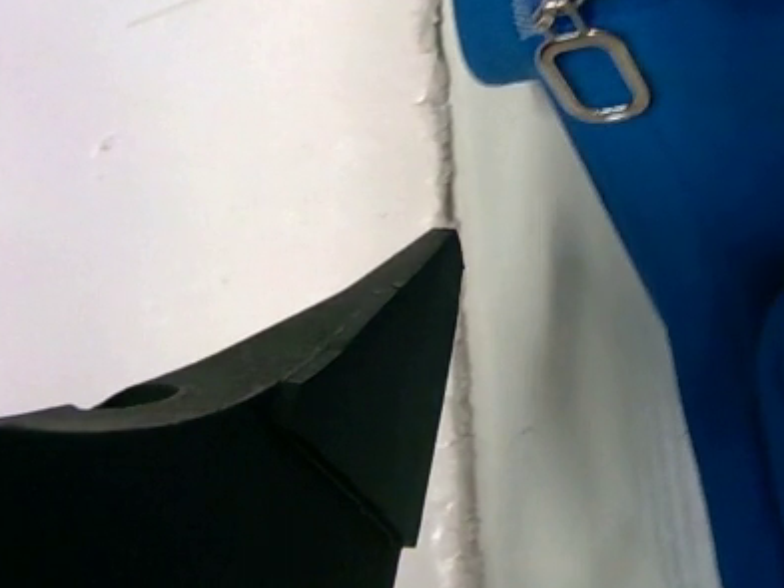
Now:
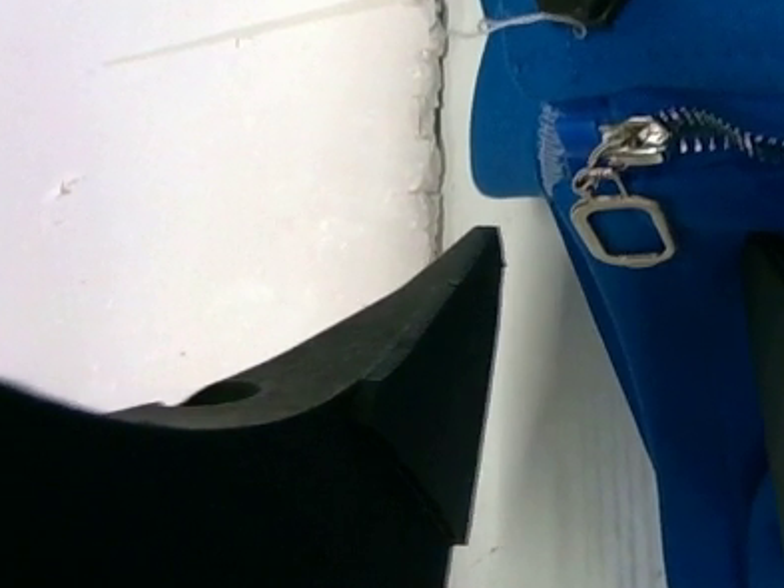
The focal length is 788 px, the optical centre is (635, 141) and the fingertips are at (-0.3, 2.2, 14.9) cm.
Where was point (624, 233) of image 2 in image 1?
[593, 81]
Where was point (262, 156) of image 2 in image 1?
[277, 90]
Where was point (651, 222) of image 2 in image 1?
[616, 63]
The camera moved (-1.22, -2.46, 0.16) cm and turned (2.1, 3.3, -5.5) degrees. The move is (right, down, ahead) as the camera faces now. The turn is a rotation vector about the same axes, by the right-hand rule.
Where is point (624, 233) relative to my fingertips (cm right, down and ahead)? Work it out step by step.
In image 1: (593, 81)
Lens distortion: small
With the camera's turn undone = (593, 81) rotated by (-2.1, -3.3, 5.5) degrees = (552, 104)
Disparity in y = 104 - 233 = -129 px
Pixels from centre = 104 - 141 = -37 px
Depth = (focal length * move down - pixels from centre * move ahead) / disparity = (788 * (-2.46) - (-37) * 0.16) / (-129) = (-1938.48 - (-5.92)) / (-129) = -1932.56 / (-129) = 15.0 cm
Right of the camera = (x - centre x) * depth / focal length = (624 - 635) * 15.0 / 788 = -0.2 cm
Down from the camera = (y - centre y) * depth / focal length = (233 - 141) * 15.0 / 788 = 1.8 cm
From the fingertips = (right, down, depth) - fingertips = (-0.2, 1.8, 15.0) - (-0.3, 2.2, 14.9) = (0.1, -0.4, 0.1) cm
Is that point where the fingertips would close? yes
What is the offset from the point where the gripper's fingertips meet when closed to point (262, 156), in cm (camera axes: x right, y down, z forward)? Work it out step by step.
In image 1: (277, 90)
Lens distortion: small
With the camera's turn undone = (277, 90) rotated by (-2.1, -3.3, 5.5) degrees = (227, 81)
Disparity in y = 81 - 156 = -75 px
Pixels from centre = 81 - 141 = -60 px
Depth = (focal length * move down - pixels from centre * move ahead) / disparity = (788 * (-2.46) - (-60) * 0.16) / (-75) = (-1938.48 - (-9.6)) / (-75) = -1928.88 / (-75) = 25.7 cm
Right of the camera = (x - centre x) * depth / focal length = (262 - 635) * 25.7 / 788 = -12.2 cm
Down from the camera = (y - centre y) * depth / focal length = (156 - 141) * 25.7 / 788 = 0.5 cm
From the fingertips = (right, down, depth) - fingertips = (-12.2, 0.5, 25.7) - (-0.3, 2.2, 14.9) = (-11.9, -1.7, 10.8) cm
Is that point where the fingertips would close? no
